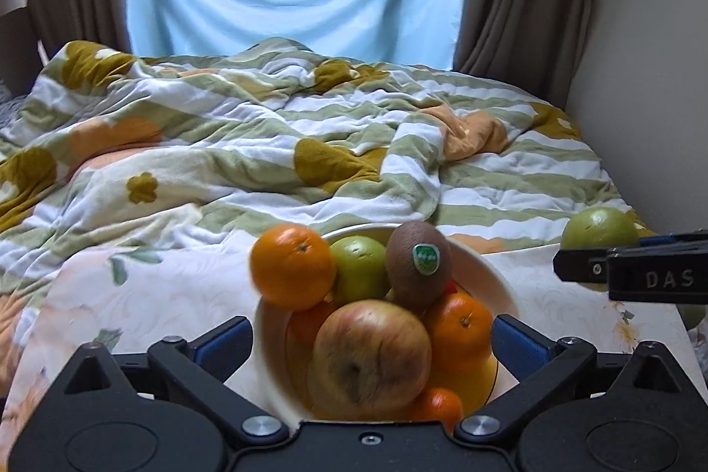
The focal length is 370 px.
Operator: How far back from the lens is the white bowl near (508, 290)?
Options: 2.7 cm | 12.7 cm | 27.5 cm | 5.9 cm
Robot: 27.5 cm
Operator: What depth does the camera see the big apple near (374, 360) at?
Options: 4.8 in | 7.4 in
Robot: 7.4 in
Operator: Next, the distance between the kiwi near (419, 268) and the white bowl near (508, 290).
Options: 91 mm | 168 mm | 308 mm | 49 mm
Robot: 91 mm
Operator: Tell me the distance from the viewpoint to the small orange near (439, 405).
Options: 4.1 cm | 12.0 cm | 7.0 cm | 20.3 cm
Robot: 20.3 cm
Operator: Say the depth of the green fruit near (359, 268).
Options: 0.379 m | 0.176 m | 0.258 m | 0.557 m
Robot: 0.258 m
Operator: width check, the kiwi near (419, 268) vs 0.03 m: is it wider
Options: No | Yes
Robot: Yes
